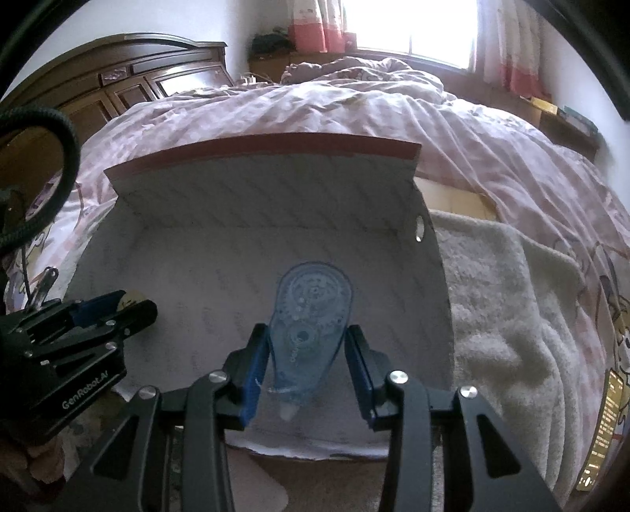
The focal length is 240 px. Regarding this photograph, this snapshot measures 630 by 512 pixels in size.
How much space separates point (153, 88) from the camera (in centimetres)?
76.8

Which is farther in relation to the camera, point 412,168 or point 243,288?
point 243,288

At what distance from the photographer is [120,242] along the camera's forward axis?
20.0cm

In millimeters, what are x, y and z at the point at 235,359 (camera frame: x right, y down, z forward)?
(-28, 36, 89)

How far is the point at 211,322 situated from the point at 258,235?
0.09 metres

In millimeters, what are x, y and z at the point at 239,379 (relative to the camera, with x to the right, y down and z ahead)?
(-23, 39, 77)

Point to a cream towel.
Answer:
(512, 315)

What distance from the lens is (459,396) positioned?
0.06 meters

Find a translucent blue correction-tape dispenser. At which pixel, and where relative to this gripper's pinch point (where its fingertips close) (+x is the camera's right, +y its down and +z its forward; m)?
(311,323), offset (0.002, -0.010, -0.014)

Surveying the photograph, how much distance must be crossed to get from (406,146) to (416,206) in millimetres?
42

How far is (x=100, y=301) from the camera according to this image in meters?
0.14

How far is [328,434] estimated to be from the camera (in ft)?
0.37

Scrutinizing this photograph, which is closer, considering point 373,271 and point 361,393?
point 361,393

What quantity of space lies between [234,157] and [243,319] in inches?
4.51

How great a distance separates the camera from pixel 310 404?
0.12 metres

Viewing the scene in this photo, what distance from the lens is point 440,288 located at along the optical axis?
0.11 metres

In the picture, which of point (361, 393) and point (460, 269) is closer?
point (361, 393)

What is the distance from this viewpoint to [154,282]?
0.19m

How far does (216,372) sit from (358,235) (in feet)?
0.51
